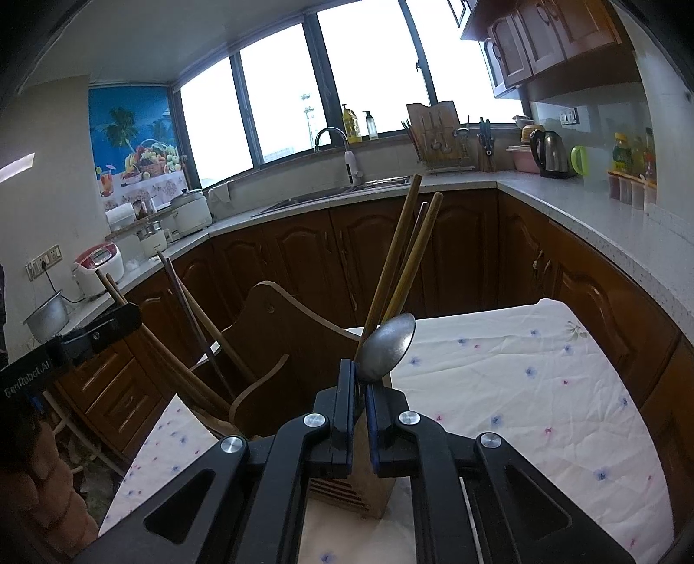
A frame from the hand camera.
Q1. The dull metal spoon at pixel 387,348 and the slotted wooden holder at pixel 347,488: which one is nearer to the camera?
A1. The dull metal spoon.

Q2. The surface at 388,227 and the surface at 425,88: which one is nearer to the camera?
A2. The surface at 388,227.

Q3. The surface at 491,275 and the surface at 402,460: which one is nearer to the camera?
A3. The surface at 402,460.

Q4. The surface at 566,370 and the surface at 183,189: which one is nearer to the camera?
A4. The surface at 566,370.

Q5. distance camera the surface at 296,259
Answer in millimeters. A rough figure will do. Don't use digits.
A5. One thousand two hundred sixty millimetres.

